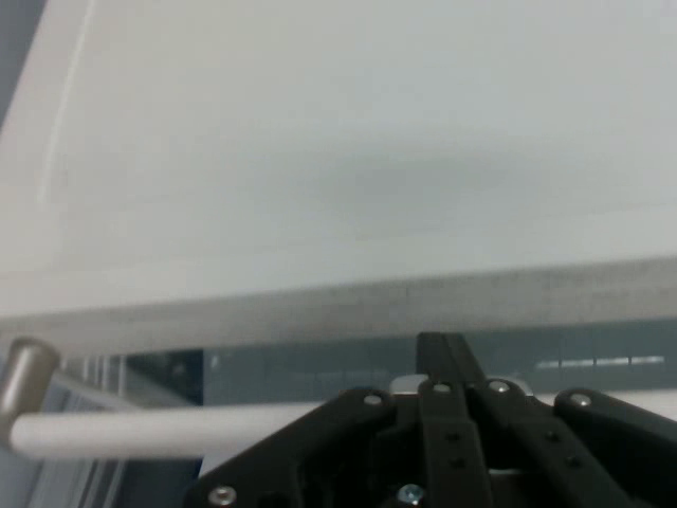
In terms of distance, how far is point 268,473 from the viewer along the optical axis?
0.10 meters

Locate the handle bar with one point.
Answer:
(160,432)

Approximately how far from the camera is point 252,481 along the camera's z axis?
0.336 feet
